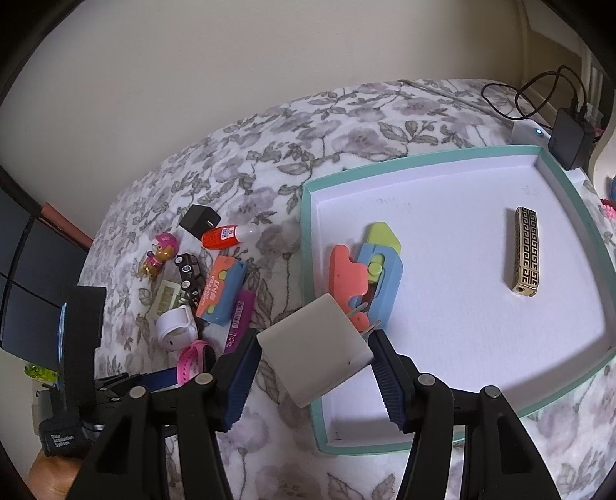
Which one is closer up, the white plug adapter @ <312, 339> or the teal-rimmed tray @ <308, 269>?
The white plug adapter
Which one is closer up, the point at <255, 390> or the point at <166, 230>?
The point at <255, 390>
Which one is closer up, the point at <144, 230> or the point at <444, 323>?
The point at <444, 323>
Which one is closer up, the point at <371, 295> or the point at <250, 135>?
The point at <371, 295>
